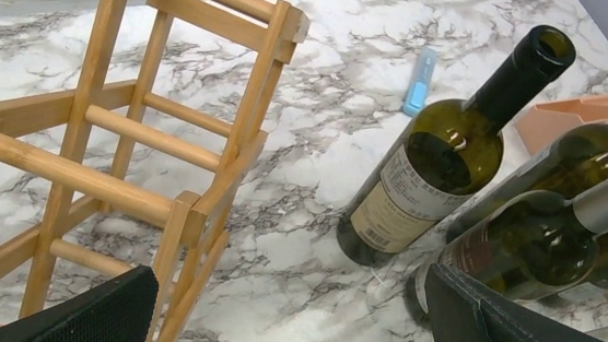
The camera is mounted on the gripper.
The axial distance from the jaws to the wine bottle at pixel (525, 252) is 0.107 m.
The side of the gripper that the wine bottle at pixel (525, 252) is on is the right.
